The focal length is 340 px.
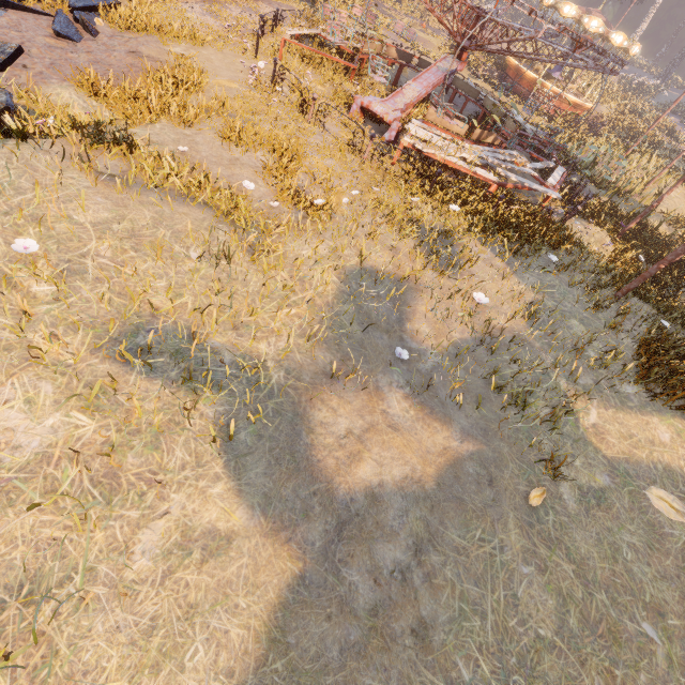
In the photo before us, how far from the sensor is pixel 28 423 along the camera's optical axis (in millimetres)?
2930

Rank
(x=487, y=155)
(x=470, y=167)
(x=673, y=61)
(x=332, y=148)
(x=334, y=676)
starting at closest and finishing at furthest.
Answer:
(x=334, y=676), (x=332, y=148), (x=470, y=167), (x=487, y=155), (x=673, y=61)

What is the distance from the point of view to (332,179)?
7.88 metres

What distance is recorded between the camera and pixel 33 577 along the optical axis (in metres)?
2.41

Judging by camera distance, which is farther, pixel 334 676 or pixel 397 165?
pixel 397 165

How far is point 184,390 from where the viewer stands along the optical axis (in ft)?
12.2

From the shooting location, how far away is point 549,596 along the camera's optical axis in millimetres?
3676

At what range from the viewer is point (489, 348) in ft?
19.5

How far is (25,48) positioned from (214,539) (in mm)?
11340

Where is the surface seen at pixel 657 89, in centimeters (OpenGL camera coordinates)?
(4377, 3515, -4756)

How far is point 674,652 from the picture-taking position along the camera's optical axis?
12.1 ft

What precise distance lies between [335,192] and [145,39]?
7.06m

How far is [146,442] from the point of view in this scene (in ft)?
10.6

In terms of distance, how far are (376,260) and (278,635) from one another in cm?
572

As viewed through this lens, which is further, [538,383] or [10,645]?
[538,383]

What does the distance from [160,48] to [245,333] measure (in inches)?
390

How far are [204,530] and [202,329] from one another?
229 cm

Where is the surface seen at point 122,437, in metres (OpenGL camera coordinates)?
(-2.04, -0.88, -3.17)

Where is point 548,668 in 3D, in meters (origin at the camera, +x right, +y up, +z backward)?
(1.94, -3.06, -3.22)

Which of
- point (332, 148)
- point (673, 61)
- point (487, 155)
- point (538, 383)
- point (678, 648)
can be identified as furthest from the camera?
point (673, 61)

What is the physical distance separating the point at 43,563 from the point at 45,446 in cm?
89

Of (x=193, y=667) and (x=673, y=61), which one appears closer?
(x=193, y=667)

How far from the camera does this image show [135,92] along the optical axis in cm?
751
